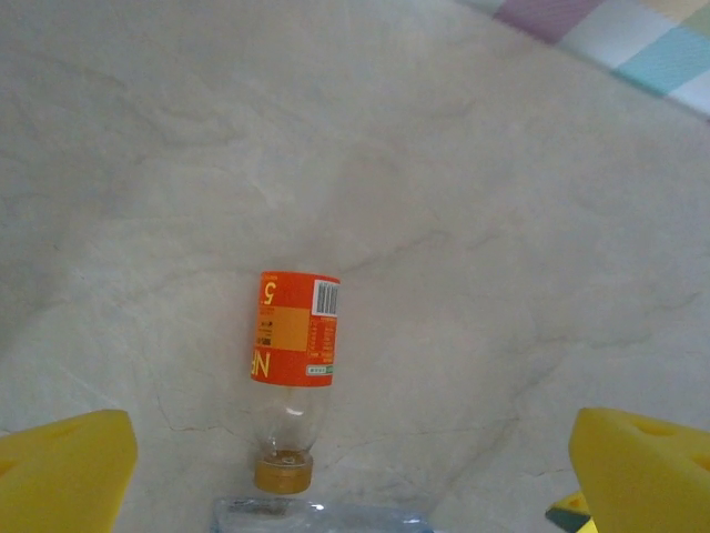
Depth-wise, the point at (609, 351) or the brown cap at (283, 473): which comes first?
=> brown cap at (283, 473)
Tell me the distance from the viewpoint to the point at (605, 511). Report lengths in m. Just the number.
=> 0.083
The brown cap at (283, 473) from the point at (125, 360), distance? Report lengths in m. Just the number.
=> 0.137
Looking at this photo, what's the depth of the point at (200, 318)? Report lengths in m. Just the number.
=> 0.329
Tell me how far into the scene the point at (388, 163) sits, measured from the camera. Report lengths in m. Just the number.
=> 0.407
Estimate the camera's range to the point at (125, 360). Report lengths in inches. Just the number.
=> 12.1
